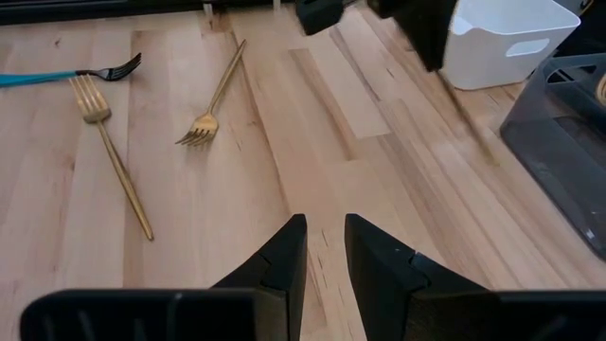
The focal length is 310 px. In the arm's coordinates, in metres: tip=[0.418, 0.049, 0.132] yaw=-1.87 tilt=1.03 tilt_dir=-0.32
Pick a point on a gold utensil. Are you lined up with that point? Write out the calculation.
Gold utensil: at (204, 126)
Going straight down, the gripper lands at: (307, 320)
Offset right in the image ≈ -0.107 m
Offset up in the image ≈ 0.183 m
Image right, in the arm's axes = (cos(yaw), sin(yaw)) = (cos(-1.87), sin(-1.87)) = (-0.295, -0.956)
Image up, in the arm's axes = (-sin(yaw), cos(yaw)) = (0.956, -0.295)
Move = offset right × image right + offset up × image up = -0.107 × (-0.295, -0.956) + 0.183 × (0.956, -0.295) = (0.207, 0.048) m
Target = tip + move = (0.418, 0.049) + (0.207, 0.048) = (0.625, 0.097) m
Length of the move = √(0.207² + 0.048²) = 0.212 m
Lined up (within 0.02 m)? 0.212 ≥ 0.02, so no
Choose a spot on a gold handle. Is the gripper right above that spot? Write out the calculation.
Gold handle: at (118, 166)
Going straight down, the gripper lands at: (307, 320)
Offset right in the image ≈ -0.175 m
Offset up in the image ≈ 0.127 m
Image right, in the arm's axes = (cos(yaw), sin(yaw)) = (cos(-1.87), sin(-1.87)) = (-0.295, -0.956)
Image up, in the arm's axes = (-sin(yaw), cos(yaw)) = (0.956, -0.295)
Move = offset right × image right + offset up × image up = -0.175 × (-0.295, -0.956) + 0.127 × (0.956, -0.295) = (0.173, 0.130) m
Target = tip + move = (0.418, 0.049) + (0.173, 0.130) = (0.591, 0.179) m
Length of the move = √(0.173² + 0.130²) = 0.216 m
Lined up (within 0.02 m)? 0.216 ≥ 0.02, so no
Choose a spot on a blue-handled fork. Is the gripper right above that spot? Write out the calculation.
Blue-handled fork: at (112, 74)
Going straight down, the gripper lands at: (307, 320)
Offset right in the image ≈ -0.230 m
Offset up in the image ≈ 0.259 m
Image right, in the arm's axes = (cos(yaw), sin(yaw)) = (cos(-1.87), sin(-1.87)) = (-0.295, -0.956)
Image up, in the arm's axes = (-sin(yaw), cos(yaw)) = (0.956, -0.295)
Move = offset right × image right + offset up × image up = -0.230 × (-0.295, -0.956) + 0.259 × (0.956, -0.295) = (0.315, 0.143) m
Target = tip + move = (0.418, 0.049) + (0.315, 0.143) = (0.733, 0.192) m
Length of the move = √(0.315² + 0.143²) = 0.346 m
Lined up (within 0.02 m)? 0.346 ≥ 0.02, so no
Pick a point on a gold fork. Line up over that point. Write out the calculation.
Gold fork: at (93, 105)
Going straight down, the gripper lands at: (307, 320)
Offset right in the image ≈ -0.228 m
Offset up in the image ≈ 0.203 m
Image right, in the arm's axes = (cos(yaw), sin(yaw)) = (cos(-1.87), sin(-1.87)) = (-0.295, -0.956)
Image up, in the arm's axes = (-sin(yaw), cos(yaw)) = (0.956, -0.295)
Move = offset right × image right + offset up × image up = -0.228 × (-0.295, -0.956) + 0.203 × (0.956, -0.295) = (0.261, 0.158) m
Target = tip + move = (0.418, 0.049) + (0.261, 0.158) = (0.679, 0.207) m
Length of the move = √(0.261² + 0.158²) = 0.305 m
Lined up before moving (within 0.02 m)? 0.305 ≥ 0.02, so no
